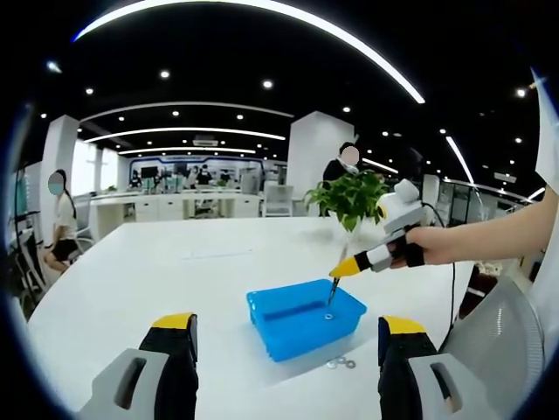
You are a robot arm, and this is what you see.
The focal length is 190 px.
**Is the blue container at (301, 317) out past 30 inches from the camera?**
No.

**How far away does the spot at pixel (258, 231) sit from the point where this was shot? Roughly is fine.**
The camera is 35 inches from the spot at pixel (258, 231).

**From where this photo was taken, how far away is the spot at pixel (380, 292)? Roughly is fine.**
That's 16 inches.

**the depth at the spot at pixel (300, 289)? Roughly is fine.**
Its depth is about 13 inches.

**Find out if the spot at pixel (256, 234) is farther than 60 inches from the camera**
No.

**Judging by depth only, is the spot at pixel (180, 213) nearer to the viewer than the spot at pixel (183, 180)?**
Yes.

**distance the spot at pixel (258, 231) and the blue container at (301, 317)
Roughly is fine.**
It's about 25 inches.

